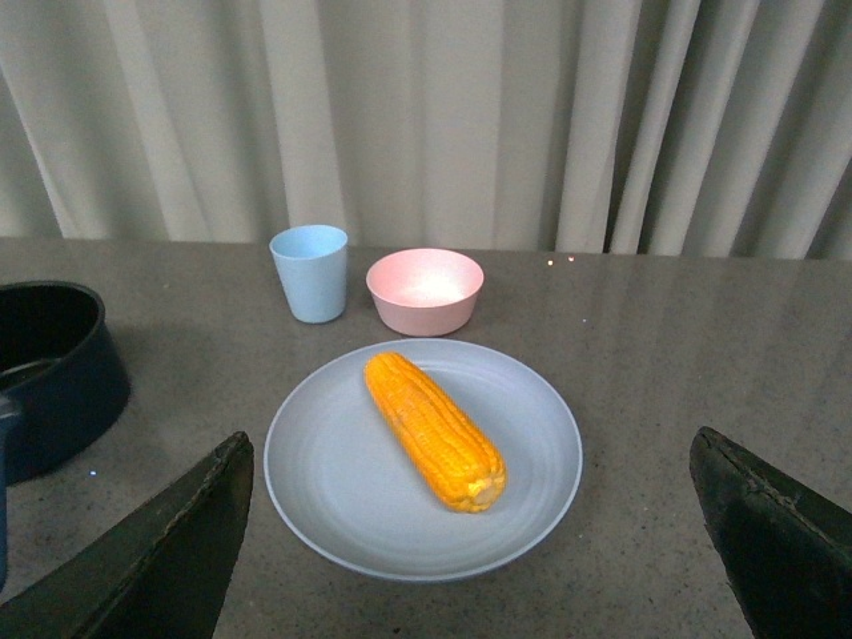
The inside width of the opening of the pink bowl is 12 cm.
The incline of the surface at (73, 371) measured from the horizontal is 87 degrees.
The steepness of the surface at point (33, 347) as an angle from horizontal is 88 degrees.
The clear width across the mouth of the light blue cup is 7 cm.
